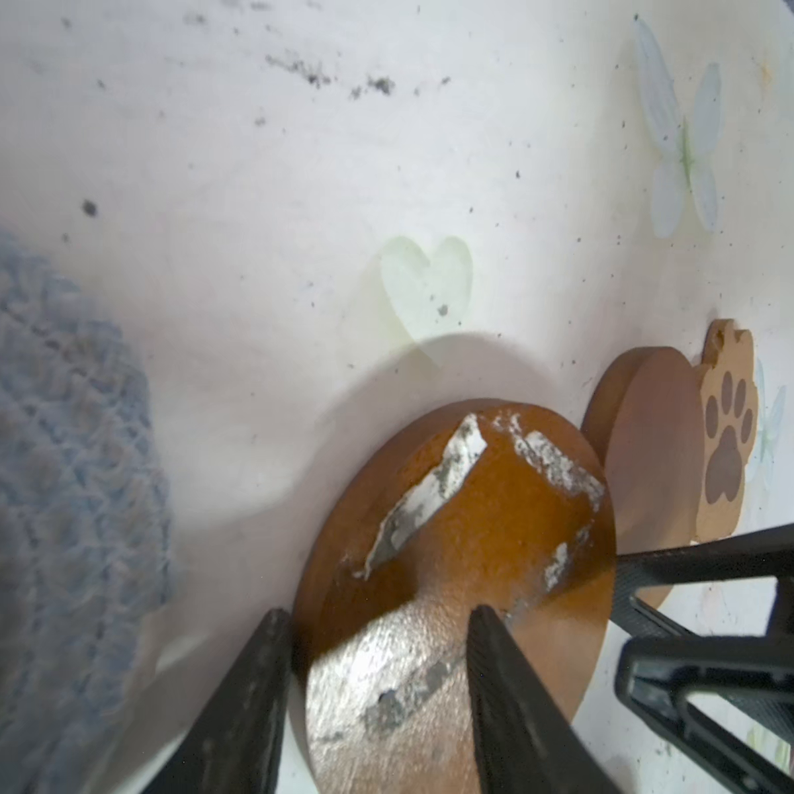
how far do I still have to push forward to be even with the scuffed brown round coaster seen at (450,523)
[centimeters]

1.9 centimeters ahead.

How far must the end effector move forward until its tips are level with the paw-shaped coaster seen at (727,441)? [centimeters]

Roughly 15.8 centimeters.

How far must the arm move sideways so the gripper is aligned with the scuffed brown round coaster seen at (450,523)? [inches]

Probably 0.7 inches to the right.

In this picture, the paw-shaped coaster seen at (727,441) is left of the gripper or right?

Right, no doubt.

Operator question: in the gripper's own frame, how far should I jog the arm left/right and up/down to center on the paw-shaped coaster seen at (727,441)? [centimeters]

Go 20.8 centimeters to the right and 6.0 centimeters down.

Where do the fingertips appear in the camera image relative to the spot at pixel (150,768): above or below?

The fingertips appear above the spot at pixel (150,768) in the camera image.

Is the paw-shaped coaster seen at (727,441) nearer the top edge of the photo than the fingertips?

Yes.

